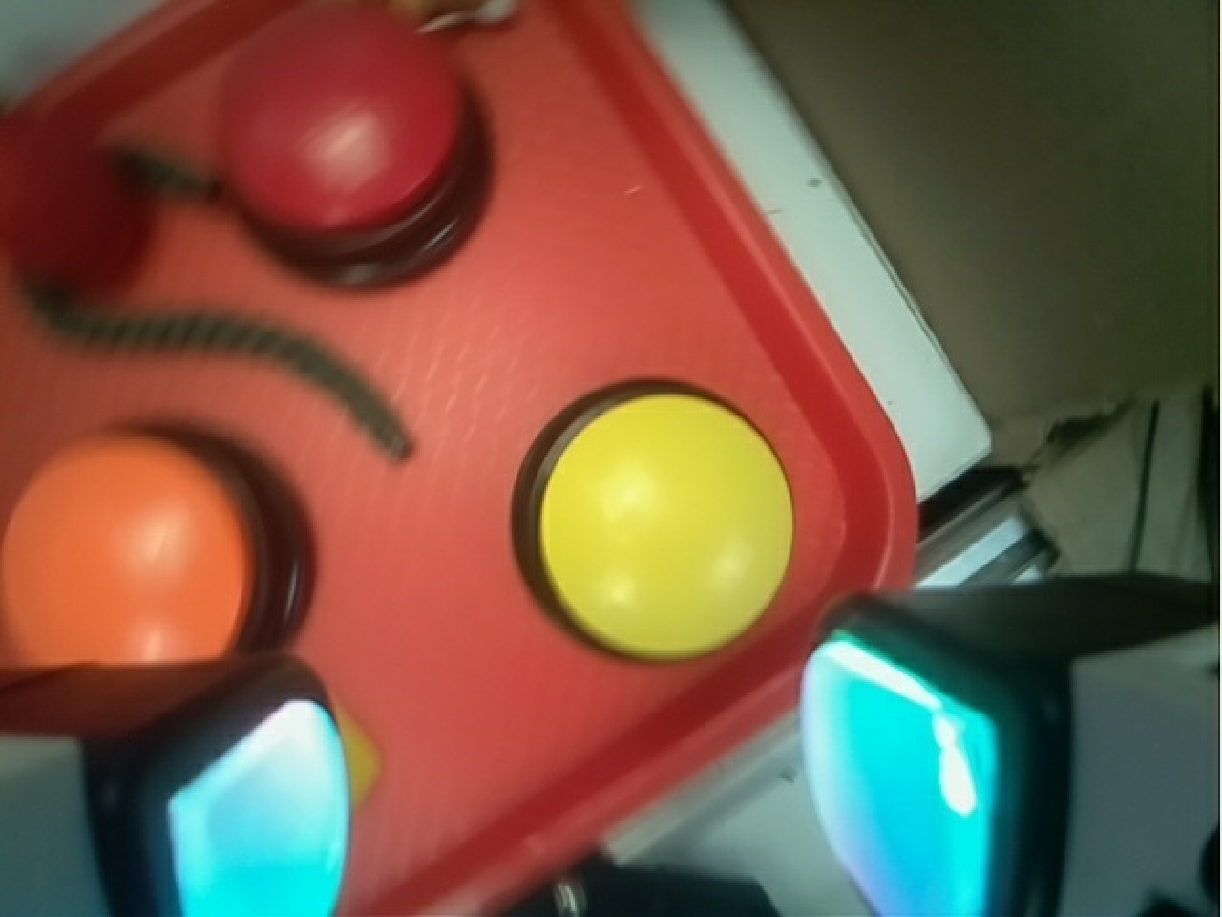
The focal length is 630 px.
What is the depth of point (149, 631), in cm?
16.1
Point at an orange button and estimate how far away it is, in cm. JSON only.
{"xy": [123, 553], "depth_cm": 16.0}
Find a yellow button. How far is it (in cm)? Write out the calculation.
Location: (663, 526)
Endpoints: (512, 521), (795, 521)
Size in pixels = 795 − 512 = 283 px
Actual size ≈ 8.0 cm
Distance = focal length × actual size / size in pixels = 630 × 8.0 / 283 = 17.8 cm
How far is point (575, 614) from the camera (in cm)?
16.9
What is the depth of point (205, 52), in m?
0.205
